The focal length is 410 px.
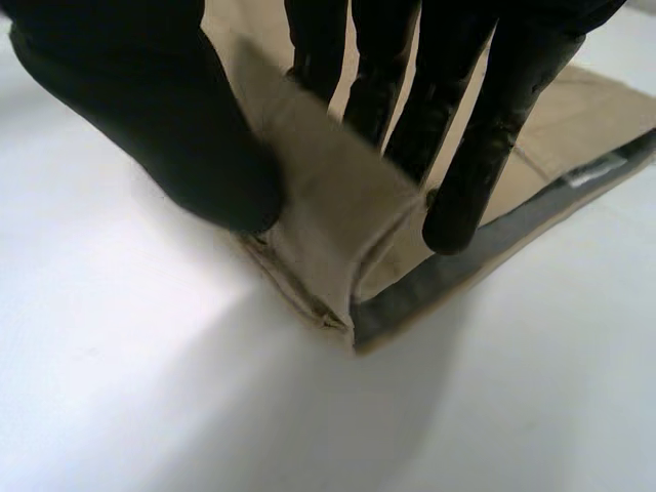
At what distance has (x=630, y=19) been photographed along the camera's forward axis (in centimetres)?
54.9

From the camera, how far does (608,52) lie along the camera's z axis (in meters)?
0.466

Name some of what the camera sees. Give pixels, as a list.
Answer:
- waistband (492, 256)

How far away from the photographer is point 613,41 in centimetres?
49.3
